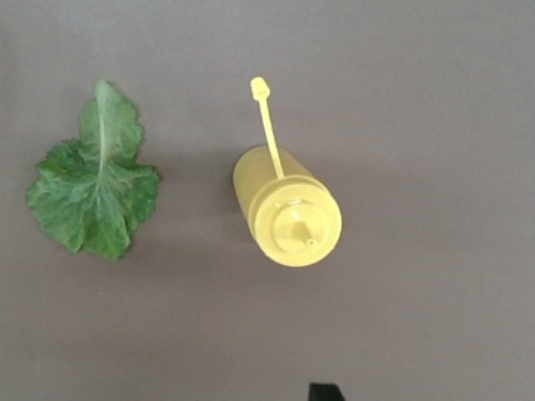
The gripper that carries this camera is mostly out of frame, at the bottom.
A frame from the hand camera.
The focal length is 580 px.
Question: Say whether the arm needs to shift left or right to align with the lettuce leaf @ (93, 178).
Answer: Left

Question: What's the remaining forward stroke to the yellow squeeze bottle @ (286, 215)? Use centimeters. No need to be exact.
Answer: 23 cm

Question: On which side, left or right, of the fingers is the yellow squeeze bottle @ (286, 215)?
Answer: Right

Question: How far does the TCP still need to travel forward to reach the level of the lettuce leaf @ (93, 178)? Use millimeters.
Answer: 386 mm

